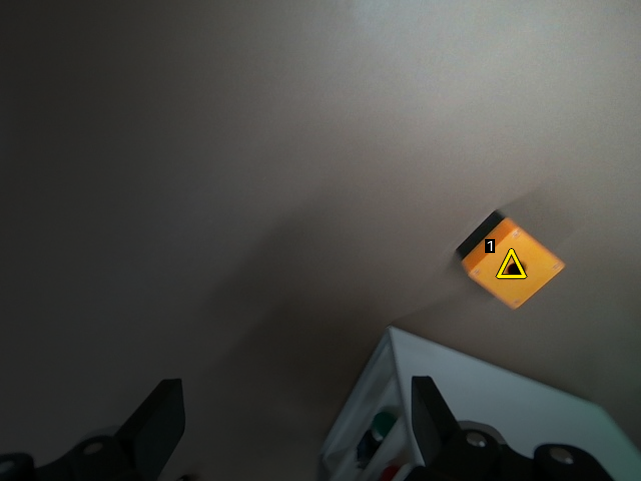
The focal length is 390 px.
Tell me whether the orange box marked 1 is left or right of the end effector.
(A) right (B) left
A
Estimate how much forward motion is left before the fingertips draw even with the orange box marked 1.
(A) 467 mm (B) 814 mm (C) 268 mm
C
